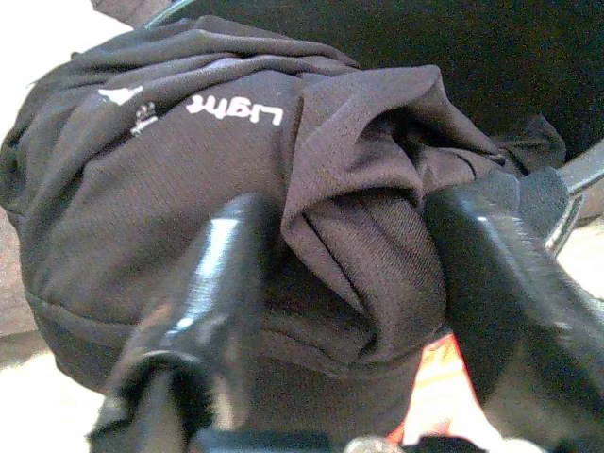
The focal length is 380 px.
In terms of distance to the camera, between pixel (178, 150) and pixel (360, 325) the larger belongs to pixel (178, 150).
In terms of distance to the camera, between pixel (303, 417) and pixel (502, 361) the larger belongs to pixel (303, 417).
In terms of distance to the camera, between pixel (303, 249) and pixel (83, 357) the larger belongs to pixel (83, 357).
